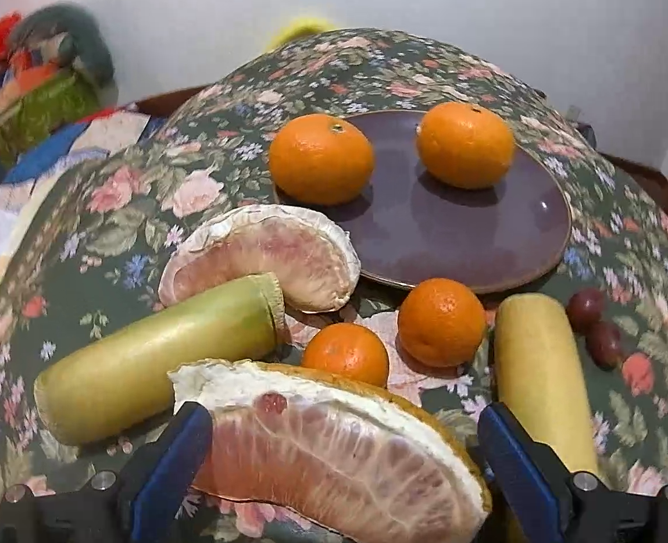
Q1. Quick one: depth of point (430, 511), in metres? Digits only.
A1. 0.083

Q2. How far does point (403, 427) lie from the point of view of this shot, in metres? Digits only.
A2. 0.092

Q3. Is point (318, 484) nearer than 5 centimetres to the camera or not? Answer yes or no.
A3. no

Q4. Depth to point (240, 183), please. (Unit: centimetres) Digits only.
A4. 23.3

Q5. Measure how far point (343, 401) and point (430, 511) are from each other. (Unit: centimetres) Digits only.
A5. 4.3

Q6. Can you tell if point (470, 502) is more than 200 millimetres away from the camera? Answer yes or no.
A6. no

